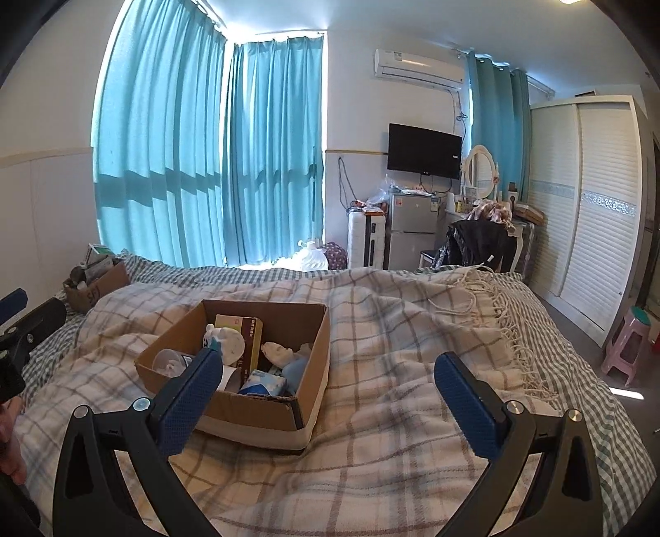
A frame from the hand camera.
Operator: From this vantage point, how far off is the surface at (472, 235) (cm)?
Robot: It's 122.9 centimetres away.
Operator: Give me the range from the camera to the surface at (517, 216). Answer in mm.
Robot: Maybe 1984 millimetres.
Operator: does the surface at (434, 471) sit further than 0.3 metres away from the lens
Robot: No.
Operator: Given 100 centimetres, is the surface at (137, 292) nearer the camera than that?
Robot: Yes.
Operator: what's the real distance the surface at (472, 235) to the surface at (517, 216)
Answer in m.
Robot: Looks like 1.387 metres.
